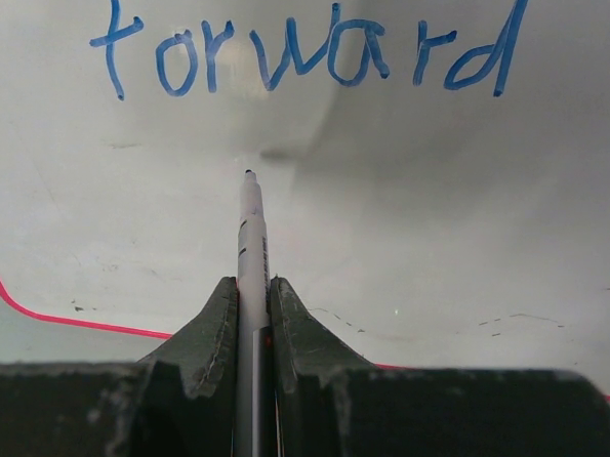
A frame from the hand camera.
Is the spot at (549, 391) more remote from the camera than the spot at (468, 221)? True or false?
False
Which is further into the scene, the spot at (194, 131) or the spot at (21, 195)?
The spot at (21, 195)
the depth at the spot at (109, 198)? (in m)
Approximately 0.21 m
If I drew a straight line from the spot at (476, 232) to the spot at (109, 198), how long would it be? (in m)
Approximately 0.18 m
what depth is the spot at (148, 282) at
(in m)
Approximately 0.25 m
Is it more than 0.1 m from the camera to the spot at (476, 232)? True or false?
True
